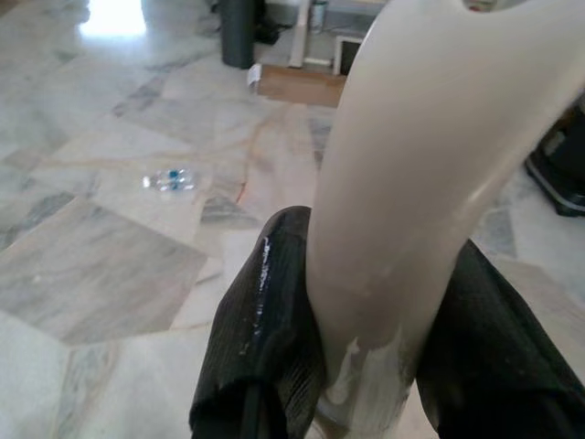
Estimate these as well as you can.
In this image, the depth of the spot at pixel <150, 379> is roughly 28.1 inches.
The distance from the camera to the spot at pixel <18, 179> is 38.0 inches.
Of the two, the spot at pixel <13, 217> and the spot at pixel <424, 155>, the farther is the spot at pixel <13, 217>.
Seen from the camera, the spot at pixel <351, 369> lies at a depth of 2.5 inches.
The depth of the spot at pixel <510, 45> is 2.4 inches.
